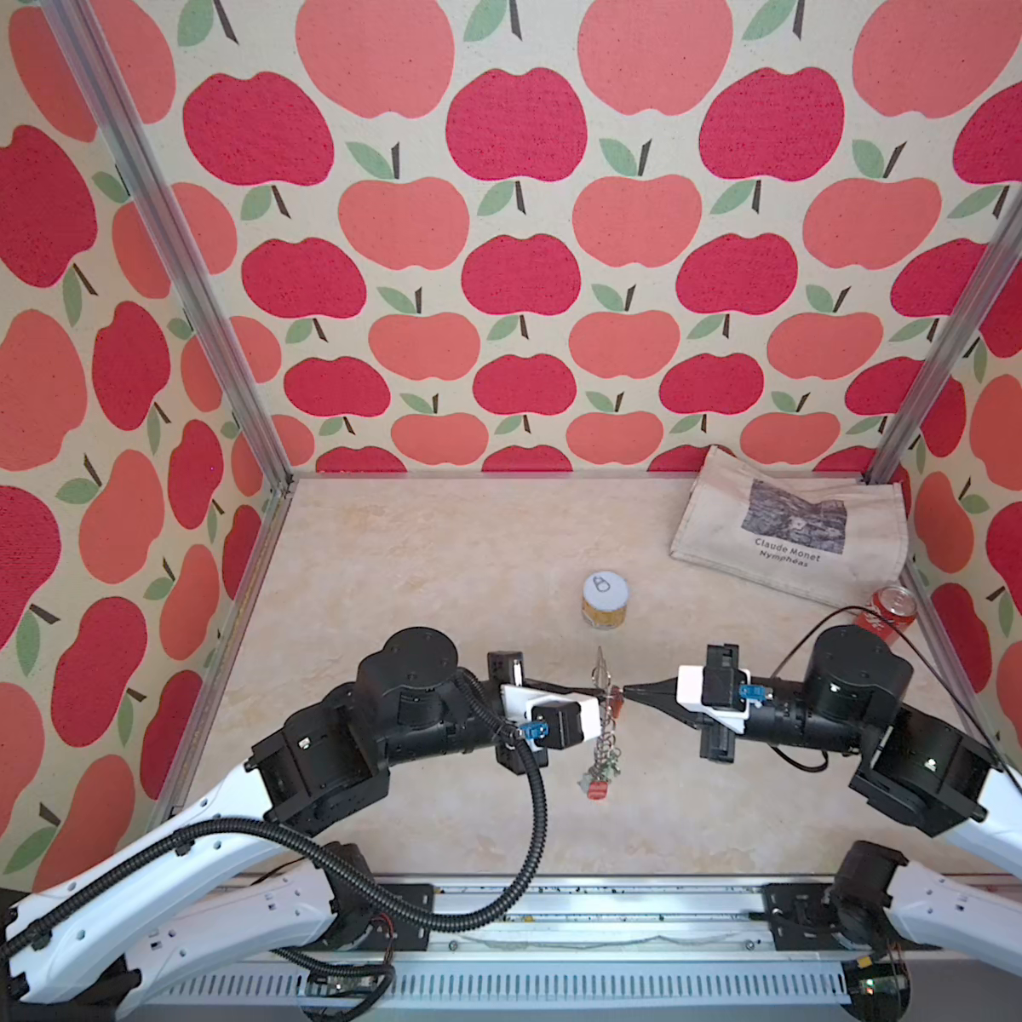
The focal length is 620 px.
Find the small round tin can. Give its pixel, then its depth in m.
(605, 594), 0.995 m
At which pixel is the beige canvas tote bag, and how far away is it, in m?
(836, 540), 1.019 m
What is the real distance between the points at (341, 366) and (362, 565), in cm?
35.2
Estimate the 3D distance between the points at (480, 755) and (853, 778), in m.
0.309
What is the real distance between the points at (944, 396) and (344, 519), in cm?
110.0
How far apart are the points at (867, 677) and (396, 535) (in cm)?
86.6
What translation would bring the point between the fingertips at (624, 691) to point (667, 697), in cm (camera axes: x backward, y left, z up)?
3.2, -3.4, 0.3
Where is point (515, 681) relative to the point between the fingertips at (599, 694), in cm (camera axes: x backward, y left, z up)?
6.2, 7.7, 2.7
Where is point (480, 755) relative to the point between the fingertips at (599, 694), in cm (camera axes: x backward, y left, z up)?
5.8, 10.8, -3.8
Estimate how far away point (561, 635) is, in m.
1.007
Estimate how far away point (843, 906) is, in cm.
66.0
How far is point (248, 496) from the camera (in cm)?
117.9
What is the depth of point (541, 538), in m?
1.148
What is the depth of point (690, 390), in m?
1.146
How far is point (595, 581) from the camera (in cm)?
100.5
